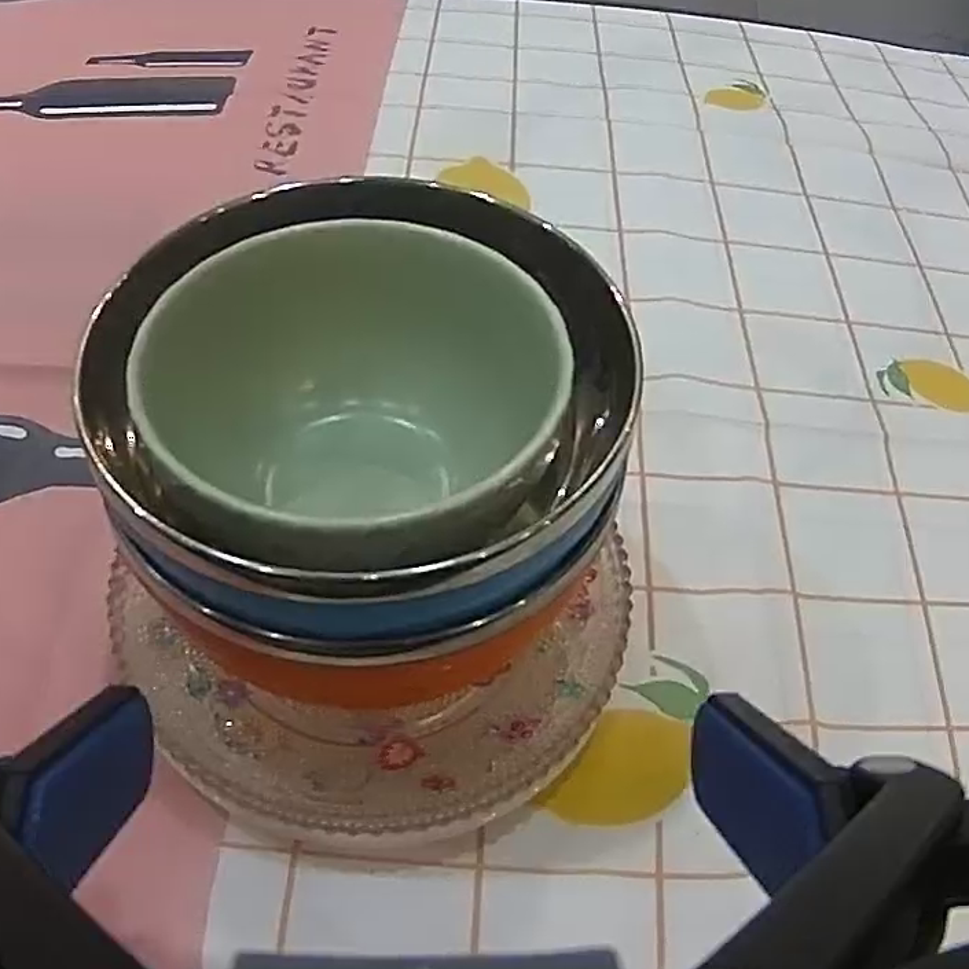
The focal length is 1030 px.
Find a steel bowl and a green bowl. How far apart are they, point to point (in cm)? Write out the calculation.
Steel bowl: pixel (575, 494), depth ≈ 20.7 cm
Green bowl: pixel (345, 395), depth ≈ 27.2 cm
Offset across the image ≈ 5.7 cm
Depth offset = 27.2 - 20.7 = 6.5 cm
Total distance = √(offset across the image² + depth offset²) = √(5.7² + 6.5²) = 8.6 cm
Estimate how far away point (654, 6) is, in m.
1.589
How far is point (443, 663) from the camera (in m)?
0.226
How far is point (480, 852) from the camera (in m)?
0.274
